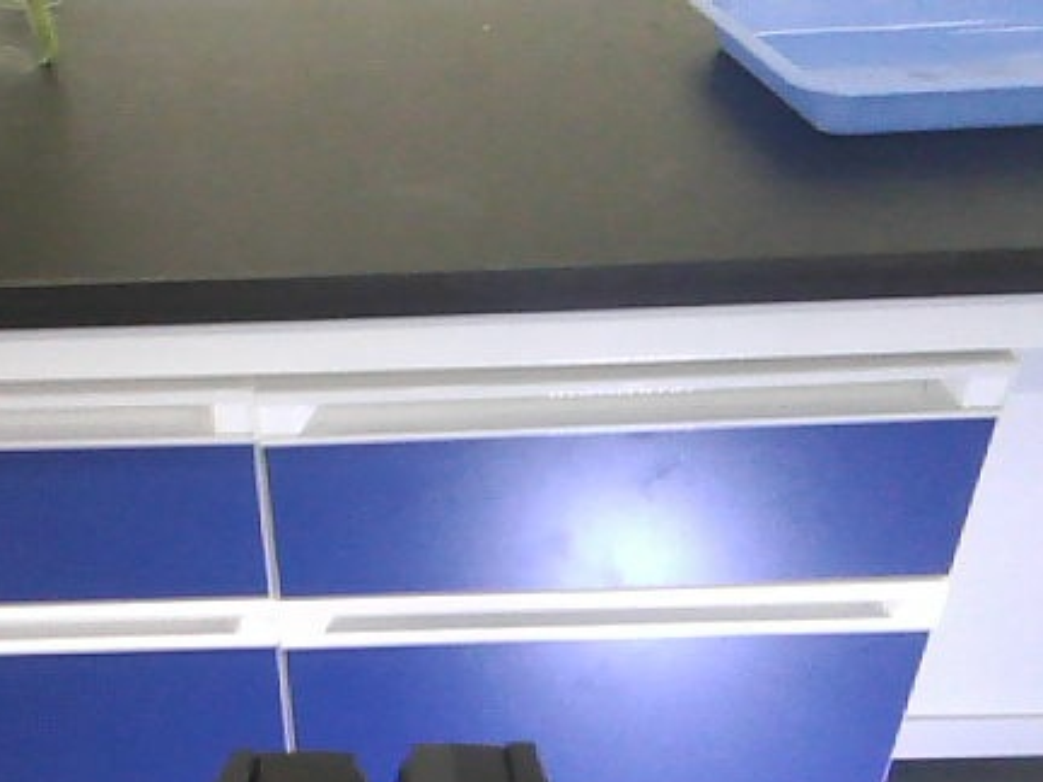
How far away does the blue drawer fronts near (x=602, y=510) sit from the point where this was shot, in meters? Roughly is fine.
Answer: The depth is 0.64 meters.
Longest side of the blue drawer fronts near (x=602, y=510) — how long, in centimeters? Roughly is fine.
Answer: That's around 37 centimeters.
